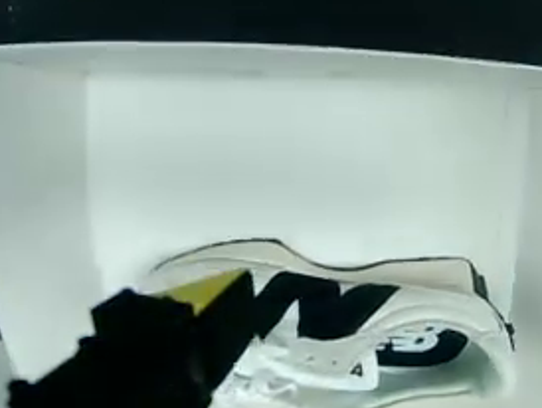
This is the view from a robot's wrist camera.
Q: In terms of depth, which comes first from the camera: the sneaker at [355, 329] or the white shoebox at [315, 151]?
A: the sneaker
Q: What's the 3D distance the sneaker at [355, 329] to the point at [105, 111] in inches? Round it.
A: 10 inches
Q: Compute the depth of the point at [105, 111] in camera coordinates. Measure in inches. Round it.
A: 13 inches
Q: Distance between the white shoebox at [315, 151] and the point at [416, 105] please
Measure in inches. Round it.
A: 3 inches
